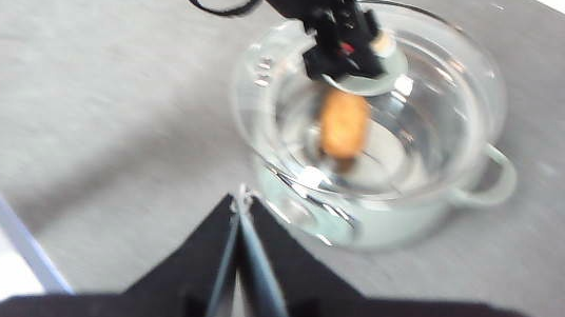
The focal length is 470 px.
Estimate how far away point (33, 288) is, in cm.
56.3
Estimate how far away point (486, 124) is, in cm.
47.9
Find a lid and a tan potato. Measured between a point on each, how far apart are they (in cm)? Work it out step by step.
Lid: at (433, 129), depth ~ 55.0 cm
Tan potato: at (345, 114), depth ~ 52.6 cm
Gap across the image ~ 10.8 cm
Depth gap = 55.0 - 52.6 = 2.4 cm
Distance = sqrt(gap across the image**2 + depth gap**2) = sqrt(10.8**2 + 2.4**2) = 11.1 cm
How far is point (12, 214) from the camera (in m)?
0.595
